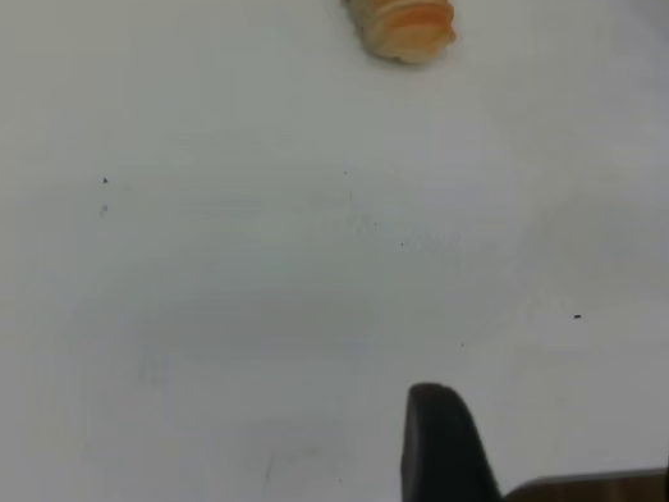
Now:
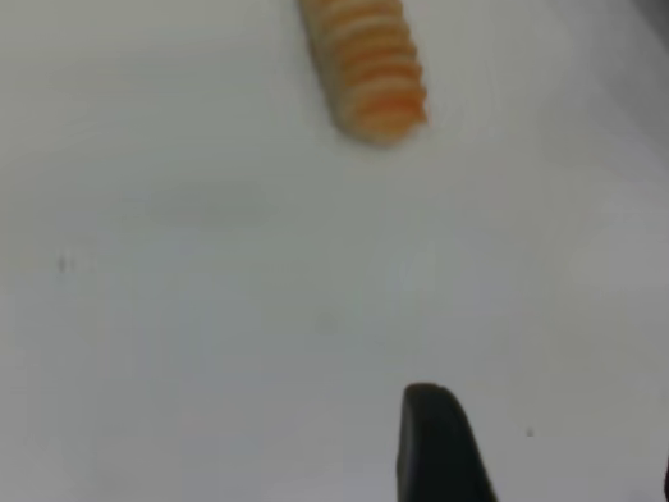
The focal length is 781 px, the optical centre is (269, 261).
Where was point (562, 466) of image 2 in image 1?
[613, 354]
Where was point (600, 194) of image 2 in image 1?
[633, 102]
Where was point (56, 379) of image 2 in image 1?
[101, 286]
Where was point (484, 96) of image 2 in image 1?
[510, 21]
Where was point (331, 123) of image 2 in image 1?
[361, 52]
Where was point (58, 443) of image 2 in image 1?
[103, 344]
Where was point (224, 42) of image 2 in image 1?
out of view
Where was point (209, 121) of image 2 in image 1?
[242, 55]
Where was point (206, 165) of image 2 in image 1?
[241, 94]
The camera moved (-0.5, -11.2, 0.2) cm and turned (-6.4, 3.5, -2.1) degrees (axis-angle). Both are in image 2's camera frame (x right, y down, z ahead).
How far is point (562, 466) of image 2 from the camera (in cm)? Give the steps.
In image 1: (613, 354)
Lens distortion: small
Without the rotation = (613, 354) rotated by (6.4, -3.5, 2.1) degrees = (553, 276)
Disparity in y = 276 - 466 = -190 px
Pixels from centre = 276 - 261 = 15 px
Depth = (focal length × move down - pixels from centre × move ahead) / disparity = (781 × (-11.2) - 15 × 0.2) / (-190) = (-8747.2 - 3) / (-190) = -8750.2 / (-190) = 46.1 cm
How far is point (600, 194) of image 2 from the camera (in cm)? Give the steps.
In image 1: (633, 102)
Lens distortion: small
Without the rotation = (633, 102) rotated by (6.4, -3.5, 2.1) degrees = (593, 27)
Disparity in y = 27 - 194 = -167 px
Pixels from centre = 27 - 261 = -234 px
Depth = (focal length × move down - pixels from centre × move ahead) / disparity = (781 × (-11.2) - (-234) × 0.2) / (-167) = (-8747.2 - (-46.8)) / (-167) = -8700.4 / (-167) = 52.1 cm
